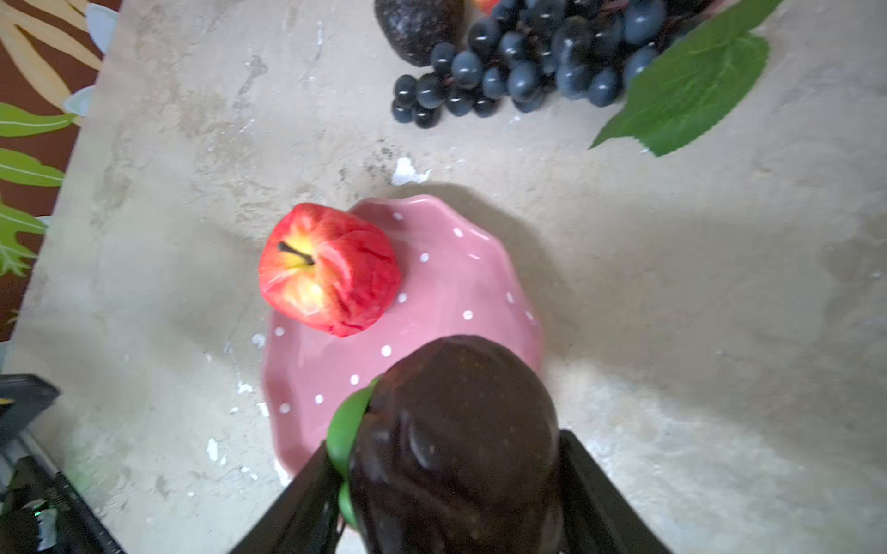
1. If a gradient fades the image to black at its bottom edge, which of the red apple or the dark brown fruit at pixel (x=461, y=422) would be dimmed more?
the dark brown fruit
2. In a depth map where nearer surfaces are rendered brighter, which of the dark brown fruit at pixel (x=461, y=422) or the red apple would appear brighter?
the dark brown fruit
